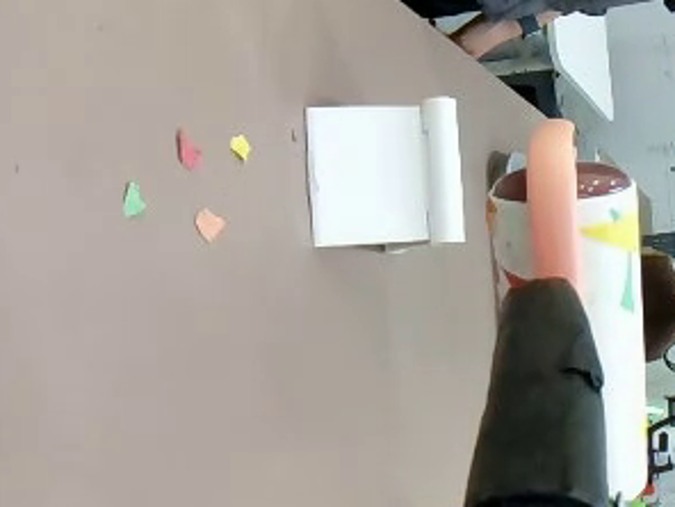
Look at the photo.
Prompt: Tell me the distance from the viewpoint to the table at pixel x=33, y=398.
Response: Roughly 14.0 in from the viewpoint.

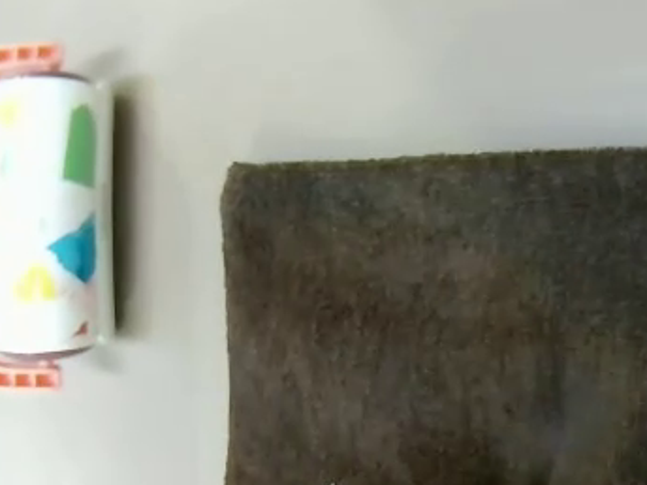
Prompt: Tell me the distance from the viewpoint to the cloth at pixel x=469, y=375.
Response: Roughly 6.8 in from the viewpoint.

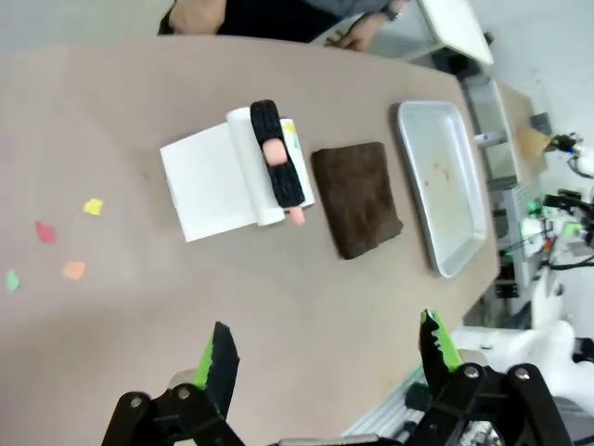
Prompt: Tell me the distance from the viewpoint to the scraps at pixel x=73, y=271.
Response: Roughly 10.3 in from the viewpoint.

